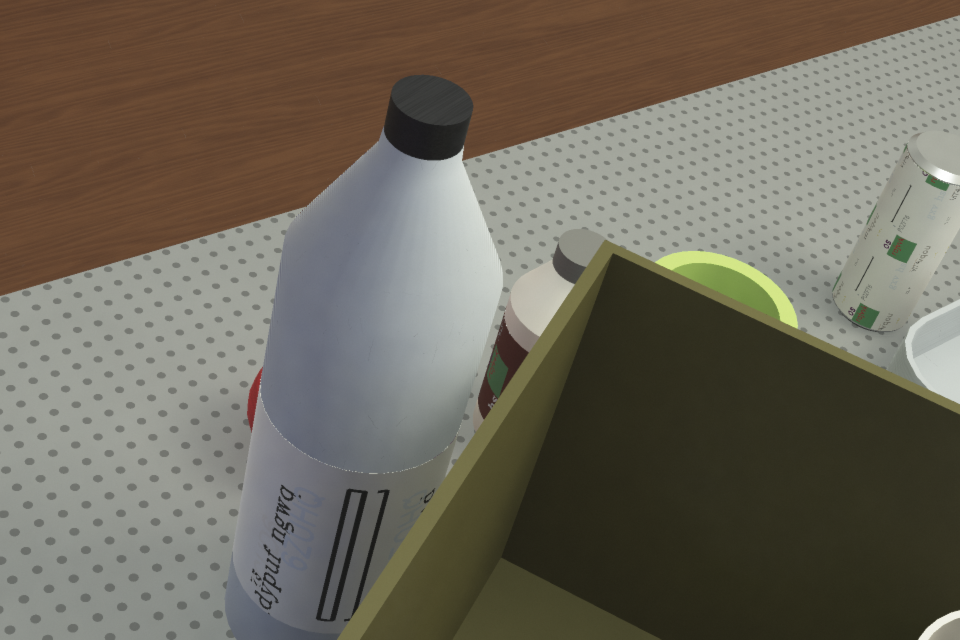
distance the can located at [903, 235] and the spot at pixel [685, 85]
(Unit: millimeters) 1633
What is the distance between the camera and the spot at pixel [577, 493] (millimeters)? 735
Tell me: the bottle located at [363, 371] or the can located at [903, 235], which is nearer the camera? bottle
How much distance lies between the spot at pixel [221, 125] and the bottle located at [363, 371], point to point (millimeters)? 1676
